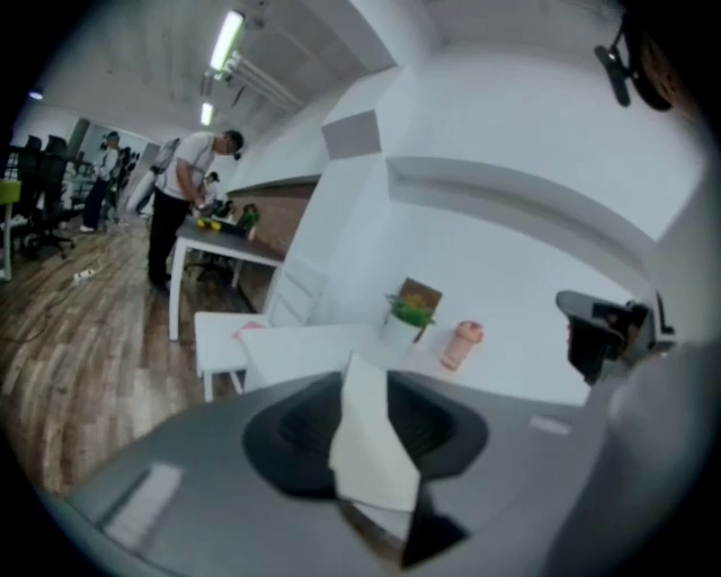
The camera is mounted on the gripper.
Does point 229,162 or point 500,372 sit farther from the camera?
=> Point 229,162
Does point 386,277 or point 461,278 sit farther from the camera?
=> Point 386,277
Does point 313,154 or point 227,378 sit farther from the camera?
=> Point 313,154
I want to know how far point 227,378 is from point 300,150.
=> 77.3 inches
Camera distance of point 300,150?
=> 51.9 inches
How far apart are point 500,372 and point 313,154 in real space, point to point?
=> 70.2 inches
